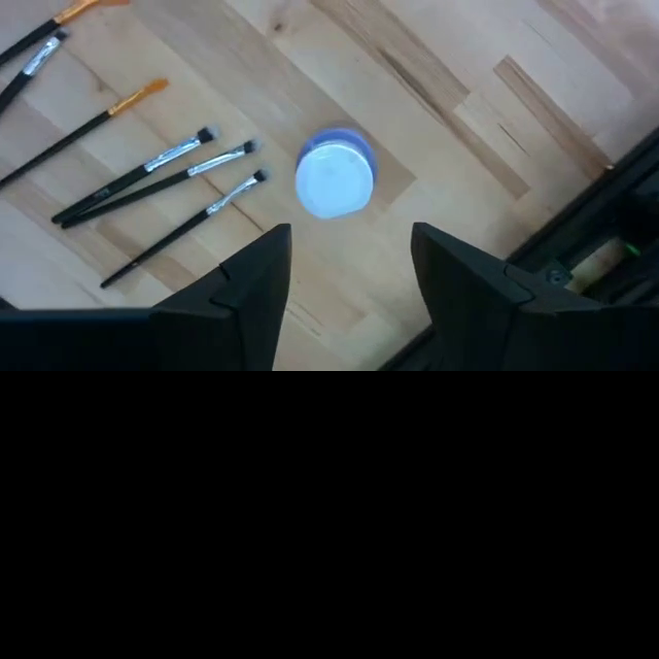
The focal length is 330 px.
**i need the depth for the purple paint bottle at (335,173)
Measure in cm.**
11.3

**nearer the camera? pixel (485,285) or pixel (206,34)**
pixel (485,285)

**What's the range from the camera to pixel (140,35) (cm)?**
20.3

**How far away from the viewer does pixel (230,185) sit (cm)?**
22.1

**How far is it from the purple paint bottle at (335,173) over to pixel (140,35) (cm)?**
17.1

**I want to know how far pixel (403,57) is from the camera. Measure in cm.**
19.7

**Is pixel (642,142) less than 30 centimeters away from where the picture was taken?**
yep

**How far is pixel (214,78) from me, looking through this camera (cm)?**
20.6

